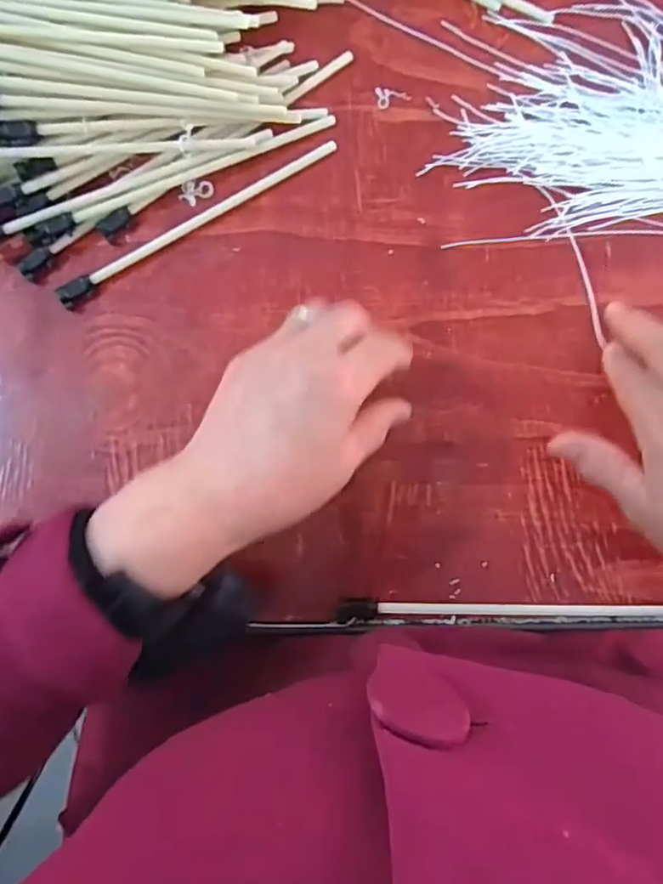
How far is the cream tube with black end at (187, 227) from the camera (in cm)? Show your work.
Edge pixels: (59, 301), (330, 141)
Physical size ≈ 20.0 cm
Size in the image = √((330 − 59)² + (301 − 141)²) = 315 px
Focal length ≈ 590 px
Depth = focal length × physical size ÷ size in the image = 590 × 20.0 ÷ 315 = 37.5 cm
